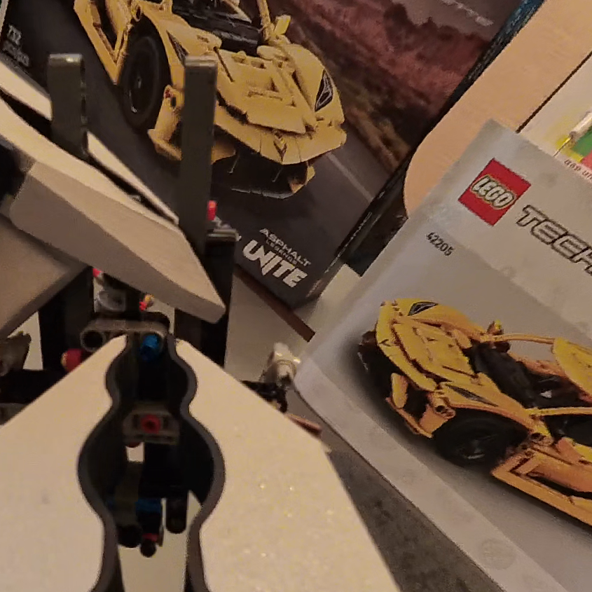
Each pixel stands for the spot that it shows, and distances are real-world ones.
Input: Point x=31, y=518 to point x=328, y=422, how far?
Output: about 33.4 centimetres
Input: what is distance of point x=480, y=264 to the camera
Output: about 35.1 centimetres
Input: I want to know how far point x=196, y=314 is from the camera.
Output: about 15.6 centimetres
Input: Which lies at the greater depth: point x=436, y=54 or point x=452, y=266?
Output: point x=436, y=54
